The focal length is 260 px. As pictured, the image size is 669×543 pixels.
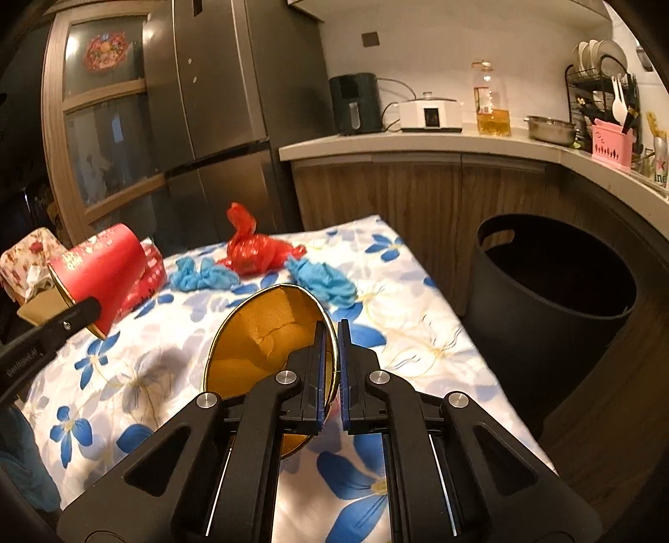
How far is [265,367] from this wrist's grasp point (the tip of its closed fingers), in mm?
48

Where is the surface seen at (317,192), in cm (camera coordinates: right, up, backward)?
(-5.2, 27.5, -92.5)

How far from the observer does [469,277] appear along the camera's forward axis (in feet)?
2.758

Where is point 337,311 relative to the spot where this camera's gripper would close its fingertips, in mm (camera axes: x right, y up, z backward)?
(6, -15, -158)

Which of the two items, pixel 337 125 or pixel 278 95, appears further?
pixel 337 125

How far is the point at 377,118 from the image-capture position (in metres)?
0.986

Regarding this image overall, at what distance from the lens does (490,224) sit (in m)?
0.278

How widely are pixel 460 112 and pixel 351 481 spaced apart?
113.7cm

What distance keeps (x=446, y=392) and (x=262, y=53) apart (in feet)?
3.533

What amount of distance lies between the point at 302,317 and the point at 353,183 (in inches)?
30.68

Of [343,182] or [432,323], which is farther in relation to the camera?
[343,182]

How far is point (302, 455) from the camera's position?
0.492ft

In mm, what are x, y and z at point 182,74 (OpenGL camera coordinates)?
(-618, 797, -688)

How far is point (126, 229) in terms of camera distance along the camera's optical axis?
0.544 ft

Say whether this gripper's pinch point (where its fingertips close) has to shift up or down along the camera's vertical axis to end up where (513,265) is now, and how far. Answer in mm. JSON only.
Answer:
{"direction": "up", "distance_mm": 37}

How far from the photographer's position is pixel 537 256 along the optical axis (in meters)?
0.289

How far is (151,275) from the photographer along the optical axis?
1.186 feet

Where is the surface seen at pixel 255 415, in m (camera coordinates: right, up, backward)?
(-0.021, -0.042, -0.060)

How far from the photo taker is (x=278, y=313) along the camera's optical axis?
0.143m

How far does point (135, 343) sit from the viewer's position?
26.1cm

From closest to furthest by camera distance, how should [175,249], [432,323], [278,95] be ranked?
1. [432,323]
2. [278,95]
3. [175,249]

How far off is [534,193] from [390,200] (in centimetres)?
49.6

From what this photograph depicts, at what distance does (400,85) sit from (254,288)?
121.8cm

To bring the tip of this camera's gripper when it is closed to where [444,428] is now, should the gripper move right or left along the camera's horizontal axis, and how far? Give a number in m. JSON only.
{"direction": "right", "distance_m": 0.034}

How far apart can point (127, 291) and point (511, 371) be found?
35.5 cm

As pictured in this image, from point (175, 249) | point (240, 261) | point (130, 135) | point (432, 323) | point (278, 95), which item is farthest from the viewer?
point (175, 249)
